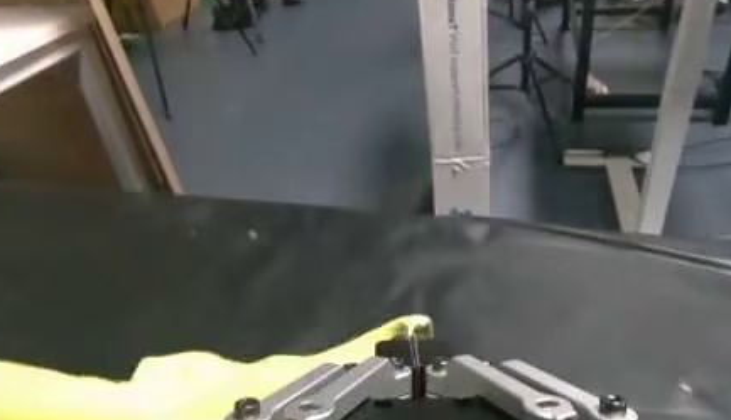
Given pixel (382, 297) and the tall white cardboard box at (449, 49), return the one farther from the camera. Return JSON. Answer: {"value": "tall white cardboard box at (449, 49)"}
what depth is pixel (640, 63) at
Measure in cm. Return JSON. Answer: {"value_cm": 253.4}
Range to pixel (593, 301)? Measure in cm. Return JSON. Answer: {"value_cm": 32.3}
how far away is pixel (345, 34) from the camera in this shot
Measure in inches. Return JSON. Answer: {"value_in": 129.5}
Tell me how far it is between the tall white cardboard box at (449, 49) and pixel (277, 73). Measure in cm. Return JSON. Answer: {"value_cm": 205.9}
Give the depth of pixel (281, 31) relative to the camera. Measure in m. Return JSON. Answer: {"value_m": 3.464}
